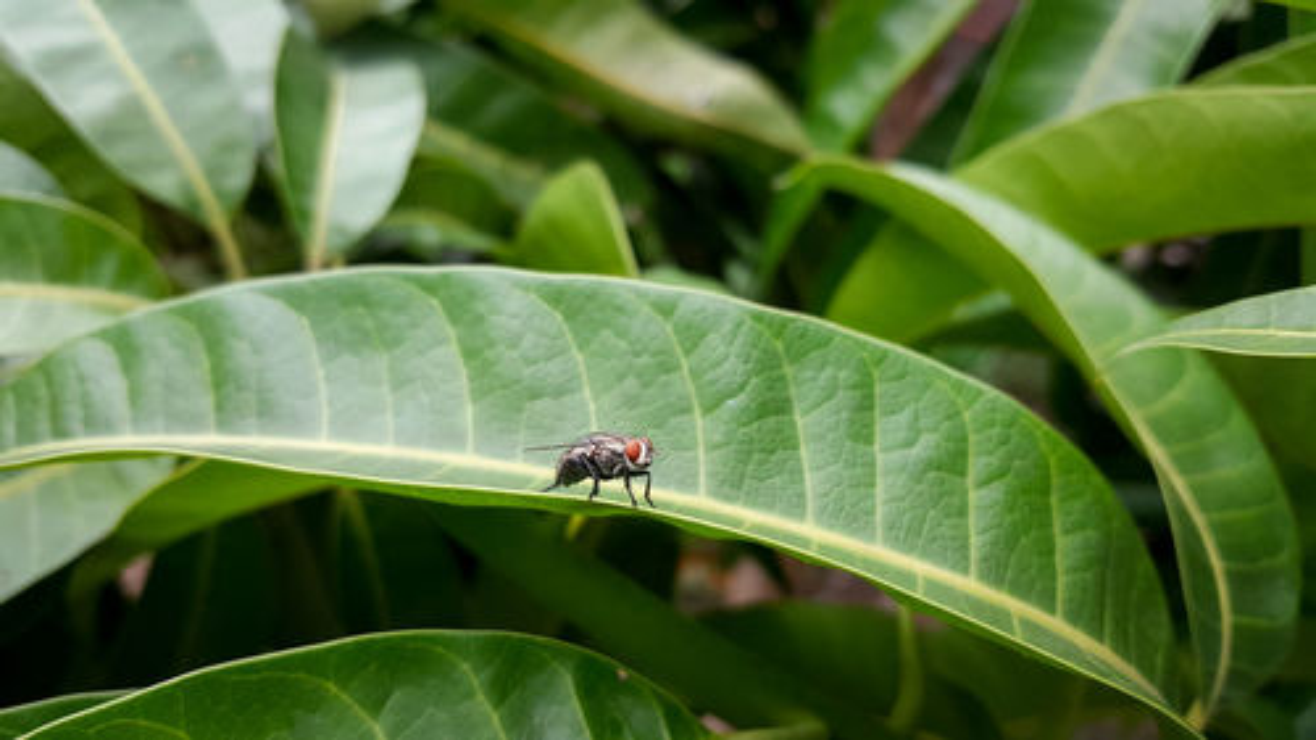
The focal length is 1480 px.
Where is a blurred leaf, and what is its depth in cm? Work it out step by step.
Pixel: (1146, 406)
Opposite edges: (919, 169), (1288, 643)
Size in the image = √((1288 - 919)² + (643 - 169)²) = 601 px
True size ≈ 4.8 cm
Distance from the camera = focal length × true size / size in the image = 1480 × 4.8 / 601 = 11.8 cm
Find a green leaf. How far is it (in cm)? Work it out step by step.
Pixel: (398, 691)
Opposite edges: (35, 733), (688, 712)
Size in the image = √((688 - 35)² + (733 - 712)²) = 653 px
True size ≈ 4.6 cm
Distance from the camera = focal length × true size / size in the image = 1480 × 4.6 / 653 = 10.4 cm
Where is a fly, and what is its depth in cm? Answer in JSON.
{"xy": [604, 462], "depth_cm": 10.8}
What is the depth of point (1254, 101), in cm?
12.2
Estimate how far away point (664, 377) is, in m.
0.109
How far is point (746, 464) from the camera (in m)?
0.106
